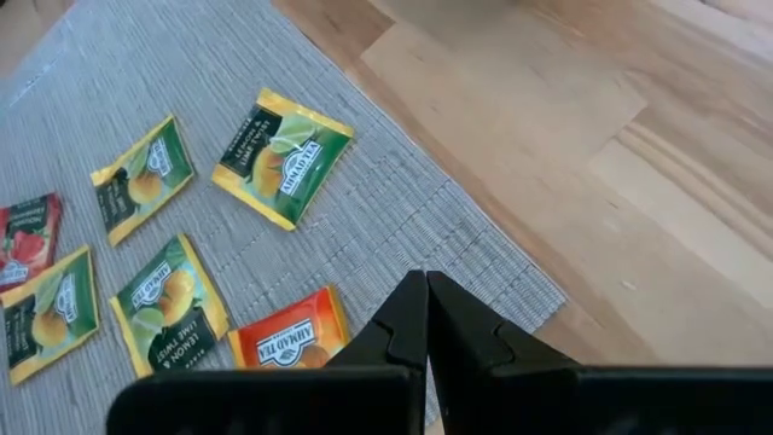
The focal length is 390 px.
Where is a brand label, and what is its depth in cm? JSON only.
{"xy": [280, 348], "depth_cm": 18.4}
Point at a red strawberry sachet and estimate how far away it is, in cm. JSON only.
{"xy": [28, 218], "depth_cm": 29.4}
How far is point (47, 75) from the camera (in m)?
0.354
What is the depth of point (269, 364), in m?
0.184
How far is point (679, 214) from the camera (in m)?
0.143
